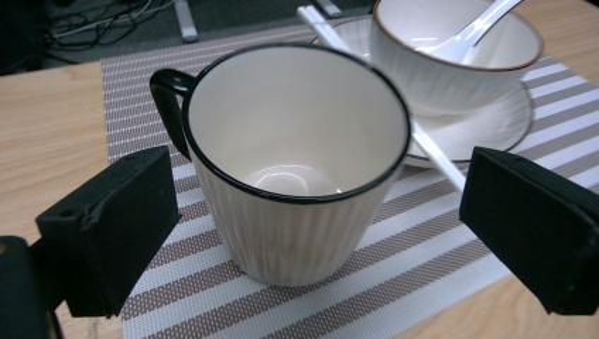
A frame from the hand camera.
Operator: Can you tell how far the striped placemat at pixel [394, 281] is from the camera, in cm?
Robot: 18.0 centimeters
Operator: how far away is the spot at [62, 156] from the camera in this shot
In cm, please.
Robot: 22.1 centimeters
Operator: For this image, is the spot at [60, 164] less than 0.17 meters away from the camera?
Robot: no
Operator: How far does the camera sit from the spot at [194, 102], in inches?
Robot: 5.0 inches
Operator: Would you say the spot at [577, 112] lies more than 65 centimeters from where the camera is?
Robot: no
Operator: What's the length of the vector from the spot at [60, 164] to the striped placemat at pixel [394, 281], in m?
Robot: 0.240 meters
